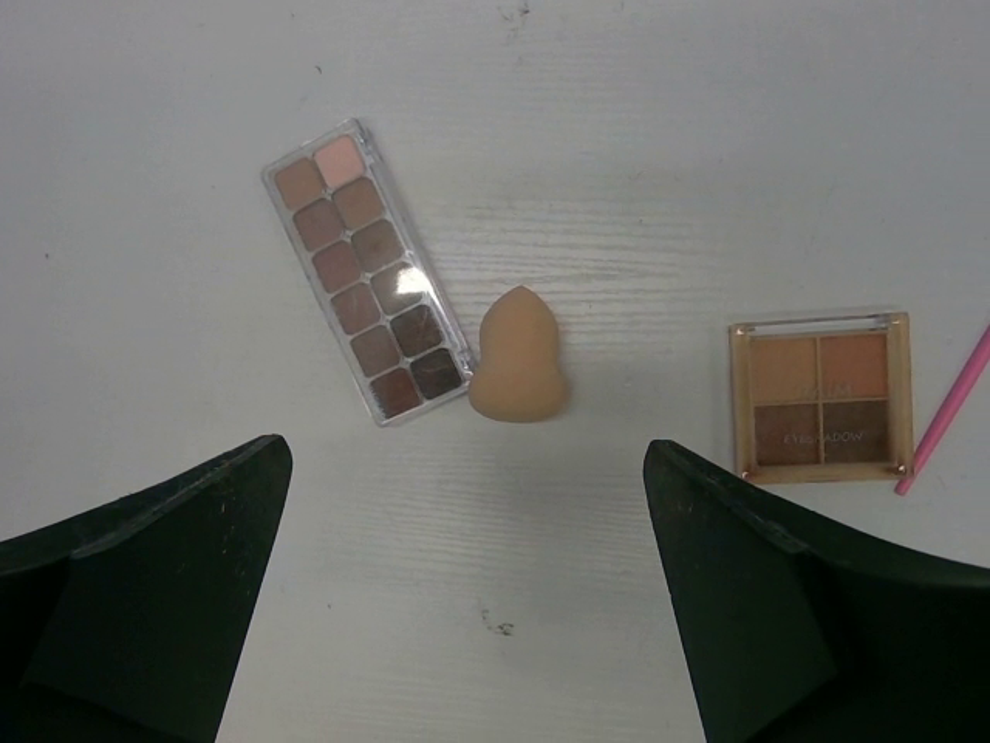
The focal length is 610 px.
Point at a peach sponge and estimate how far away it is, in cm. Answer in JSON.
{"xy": [520, 359], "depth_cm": 23.6}
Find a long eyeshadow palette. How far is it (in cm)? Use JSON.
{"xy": [365, 273], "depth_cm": 27.1}
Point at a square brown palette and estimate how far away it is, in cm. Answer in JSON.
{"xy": [822, 397], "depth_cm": 24.4}
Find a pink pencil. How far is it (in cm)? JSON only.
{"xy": [944, 410], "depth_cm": 24.2}
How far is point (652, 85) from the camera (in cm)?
25.2
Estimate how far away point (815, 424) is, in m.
0.24
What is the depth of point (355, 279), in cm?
27.1
